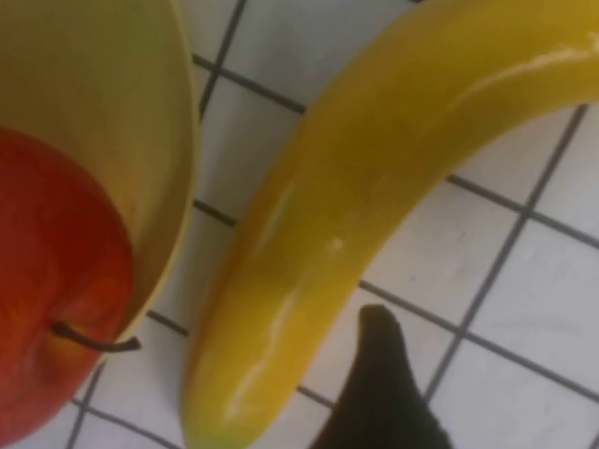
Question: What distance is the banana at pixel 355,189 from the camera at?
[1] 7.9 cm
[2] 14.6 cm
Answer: [2]

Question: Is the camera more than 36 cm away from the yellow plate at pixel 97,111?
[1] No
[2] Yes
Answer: [1]

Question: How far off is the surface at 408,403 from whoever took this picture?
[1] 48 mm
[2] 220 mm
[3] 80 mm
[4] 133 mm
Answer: [3]

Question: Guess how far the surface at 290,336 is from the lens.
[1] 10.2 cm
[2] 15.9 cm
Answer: [2]

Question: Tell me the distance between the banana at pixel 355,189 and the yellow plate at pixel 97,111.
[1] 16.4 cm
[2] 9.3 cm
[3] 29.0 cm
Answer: [2]

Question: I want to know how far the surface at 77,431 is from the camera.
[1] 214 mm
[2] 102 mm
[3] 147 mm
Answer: [1]

